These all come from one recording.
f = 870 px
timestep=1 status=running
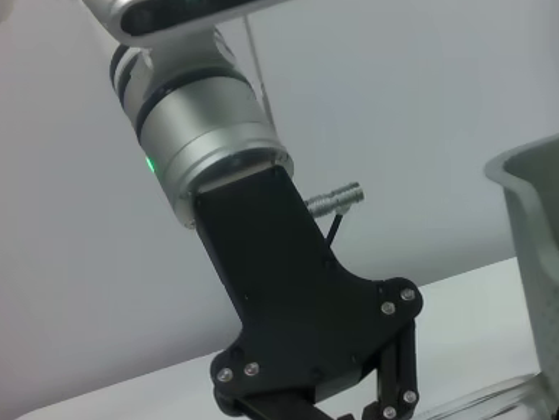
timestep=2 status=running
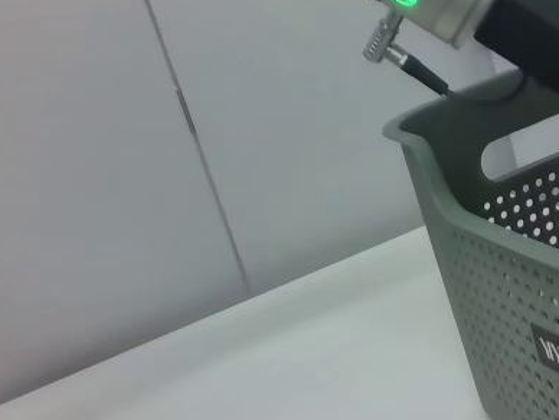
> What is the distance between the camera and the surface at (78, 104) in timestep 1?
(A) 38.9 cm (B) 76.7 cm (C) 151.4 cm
B
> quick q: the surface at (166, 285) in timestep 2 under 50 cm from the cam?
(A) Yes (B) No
B
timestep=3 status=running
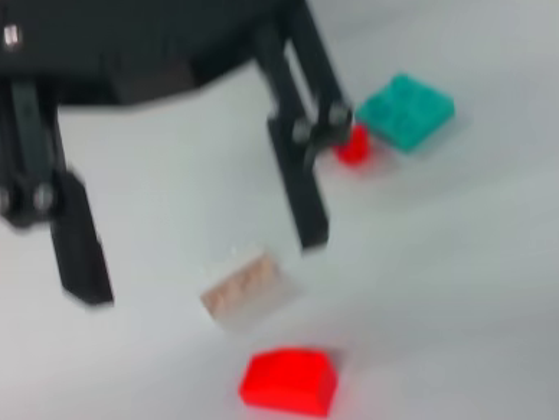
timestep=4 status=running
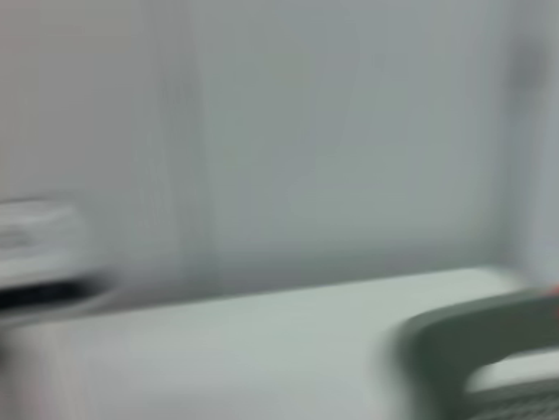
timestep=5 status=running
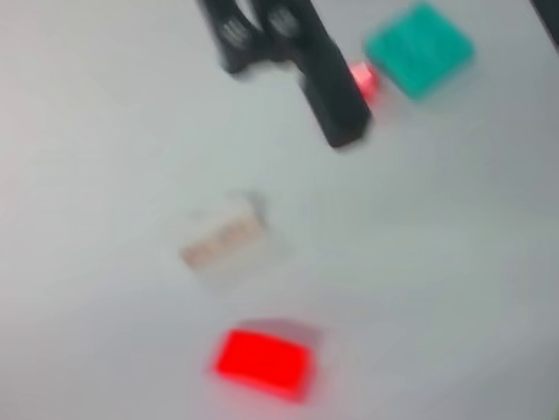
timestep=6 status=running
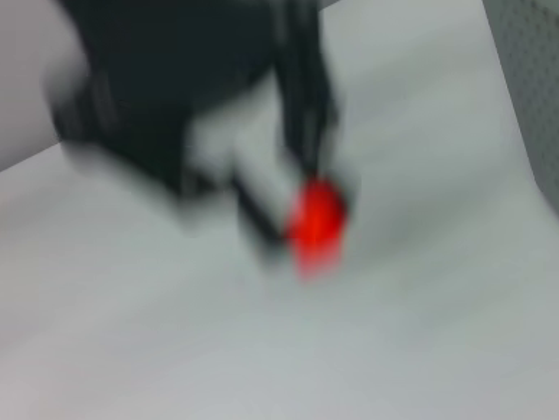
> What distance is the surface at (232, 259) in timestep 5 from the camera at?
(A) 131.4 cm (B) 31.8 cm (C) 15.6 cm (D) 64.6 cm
B
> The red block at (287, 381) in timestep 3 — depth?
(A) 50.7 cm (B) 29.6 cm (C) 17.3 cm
B
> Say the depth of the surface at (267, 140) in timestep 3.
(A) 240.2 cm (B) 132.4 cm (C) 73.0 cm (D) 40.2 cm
D
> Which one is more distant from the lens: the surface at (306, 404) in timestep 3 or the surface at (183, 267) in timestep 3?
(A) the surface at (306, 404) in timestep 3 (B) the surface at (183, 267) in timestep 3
B
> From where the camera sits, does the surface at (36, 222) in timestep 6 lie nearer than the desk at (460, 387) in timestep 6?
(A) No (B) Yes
A
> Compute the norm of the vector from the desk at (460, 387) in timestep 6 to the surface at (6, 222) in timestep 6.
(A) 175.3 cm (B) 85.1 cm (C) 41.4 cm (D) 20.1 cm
C
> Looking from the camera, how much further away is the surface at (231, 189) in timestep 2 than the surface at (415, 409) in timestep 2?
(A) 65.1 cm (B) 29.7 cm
B
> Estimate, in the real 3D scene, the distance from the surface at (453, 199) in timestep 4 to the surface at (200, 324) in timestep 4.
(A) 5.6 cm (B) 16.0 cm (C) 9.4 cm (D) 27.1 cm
D
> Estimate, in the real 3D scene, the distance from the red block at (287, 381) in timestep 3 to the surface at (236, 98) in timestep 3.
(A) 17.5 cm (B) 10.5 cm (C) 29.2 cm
A
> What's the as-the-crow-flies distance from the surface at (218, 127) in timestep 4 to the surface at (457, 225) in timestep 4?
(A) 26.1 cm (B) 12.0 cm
A
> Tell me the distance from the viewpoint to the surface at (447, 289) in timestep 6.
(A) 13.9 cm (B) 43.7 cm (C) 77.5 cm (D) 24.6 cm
B
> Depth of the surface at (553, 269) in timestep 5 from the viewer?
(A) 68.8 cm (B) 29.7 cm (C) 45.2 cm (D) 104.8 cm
B
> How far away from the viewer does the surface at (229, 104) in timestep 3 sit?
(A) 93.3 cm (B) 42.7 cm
B
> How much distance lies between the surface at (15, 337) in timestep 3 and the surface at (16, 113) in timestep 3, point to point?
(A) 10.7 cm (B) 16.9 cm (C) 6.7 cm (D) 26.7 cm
B
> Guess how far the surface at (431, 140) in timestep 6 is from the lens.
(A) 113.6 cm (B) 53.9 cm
B
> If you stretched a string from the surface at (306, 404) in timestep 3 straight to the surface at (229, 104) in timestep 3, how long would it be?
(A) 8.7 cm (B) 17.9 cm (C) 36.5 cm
B
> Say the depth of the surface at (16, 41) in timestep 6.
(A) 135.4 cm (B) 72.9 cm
B
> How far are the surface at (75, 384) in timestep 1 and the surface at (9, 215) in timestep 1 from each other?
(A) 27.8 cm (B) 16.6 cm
B
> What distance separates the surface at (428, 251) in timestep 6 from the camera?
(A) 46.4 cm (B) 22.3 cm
A
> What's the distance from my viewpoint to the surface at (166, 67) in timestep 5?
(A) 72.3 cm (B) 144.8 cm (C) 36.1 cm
C
